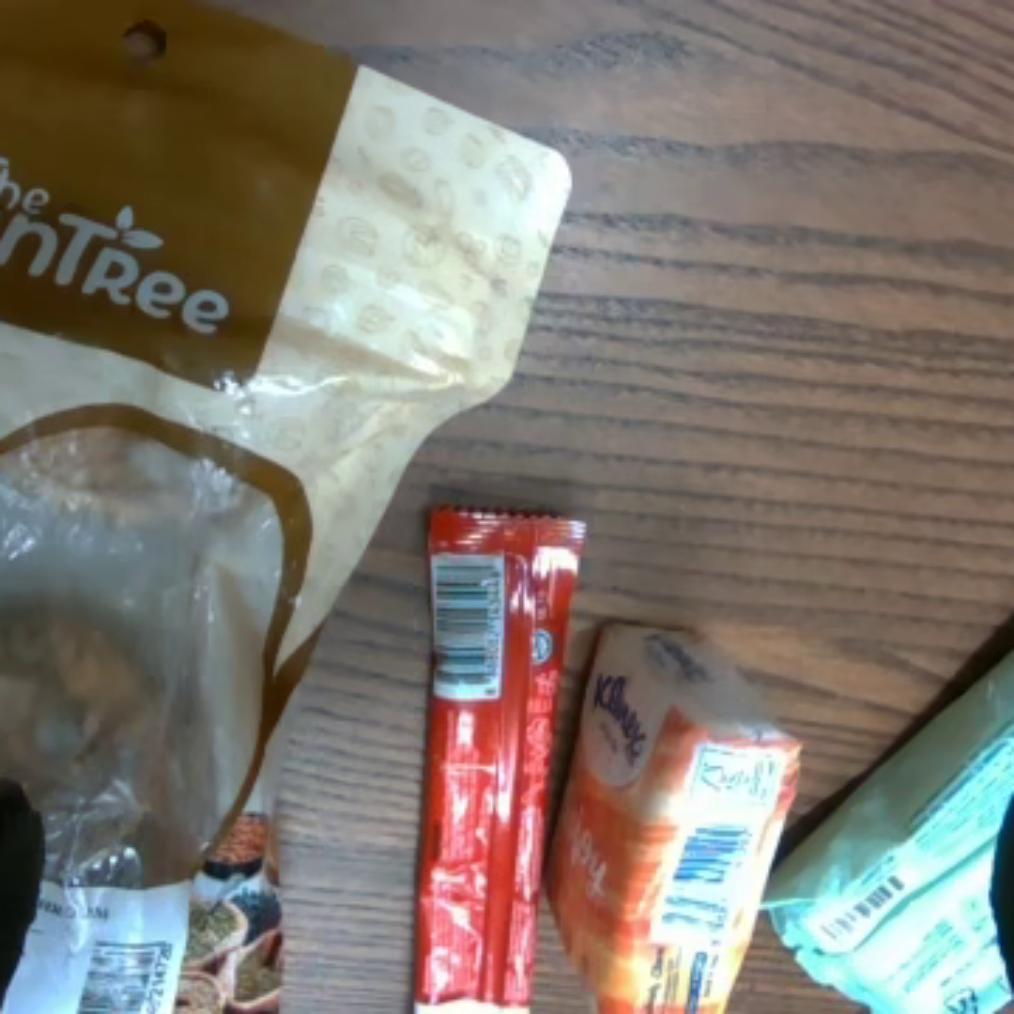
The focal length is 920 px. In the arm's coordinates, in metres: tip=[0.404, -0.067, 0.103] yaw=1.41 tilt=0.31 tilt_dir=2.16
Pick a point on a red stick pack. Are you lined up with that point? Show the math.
Red stick pack: at (499, 553)
Spot straight below the gripper: (386, 544)
Error right in the picture ~ 0.023 m
Error up in the picture ~ 0.000 m
Picture right, in the arm's axes = (cos(yaw), sin(yaw)) = (cos(1.41), sin(1.41)) = (0.160, 0.987)
Picture up, in the arm's axes = (-sin(yaw), cos(yaw)) = (-0.987, 0.160)
Move = error right * picture right + error up * picture up = 0.023 * (0.160, 0.987) + 0.000 * (-0.987, 0.160) = (0.004, 0.023) m
New position = tip + move = (0.404, -0.067) + (0.004, 0.023) = (0.408, -0.044) m
Length of the move = sqrt(0.004**2 + 0.023**2) = 0.023 m
Lined up (within 0.02 m)? 0.023 >= 0.02, so no
